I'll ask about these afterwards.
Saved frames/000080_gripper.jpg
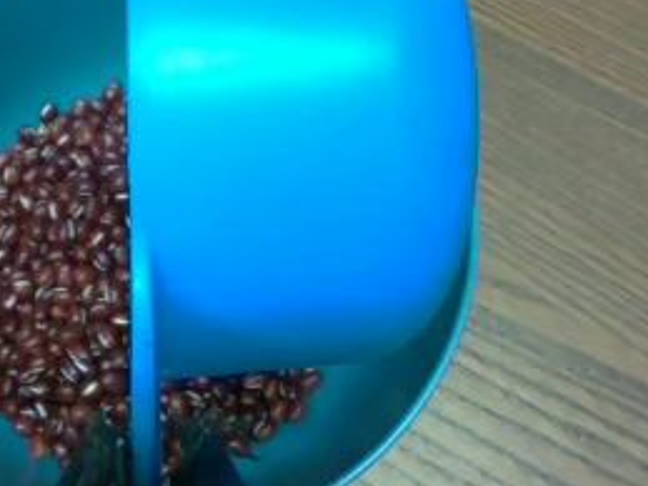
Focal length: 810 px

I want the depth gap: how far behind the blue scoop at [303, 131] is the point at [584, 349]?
8.4 in
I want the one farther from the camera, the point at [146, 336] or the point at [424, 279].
the point at [424, 279]
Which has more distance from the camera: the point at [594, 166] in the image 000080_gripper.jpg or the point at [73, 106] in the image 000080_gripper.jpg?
the point at [594, 166] in the image 000080_gripper.jpg
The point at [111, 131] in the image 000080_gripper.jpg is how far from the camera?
10.2 in
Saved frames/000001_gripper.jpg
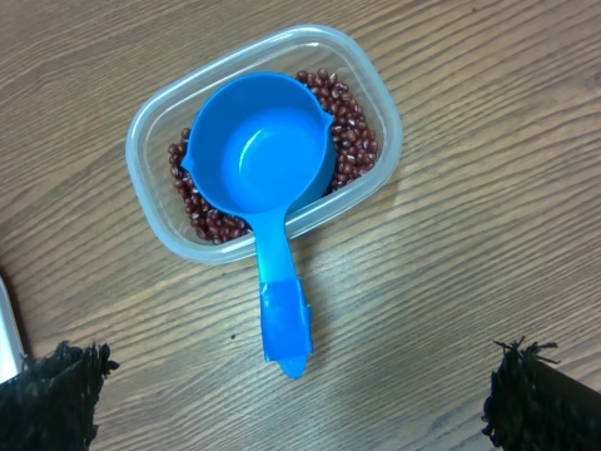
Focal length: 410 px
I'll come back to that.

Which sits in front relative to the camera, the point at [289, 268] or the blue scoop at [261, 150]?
the point at [289, 268]
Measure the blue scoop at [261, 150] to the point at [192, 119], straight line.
2.0 in
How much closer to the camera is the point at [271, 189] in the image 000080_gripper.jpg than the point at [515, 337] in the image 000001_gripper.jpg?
6.8 in
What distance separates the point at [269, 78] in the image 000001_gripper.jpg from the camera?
9.5 in
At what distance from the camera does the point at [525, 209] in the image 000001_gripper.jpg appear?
11.4 in
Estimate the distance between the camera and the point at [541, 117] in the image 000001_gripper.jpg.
11.8 in
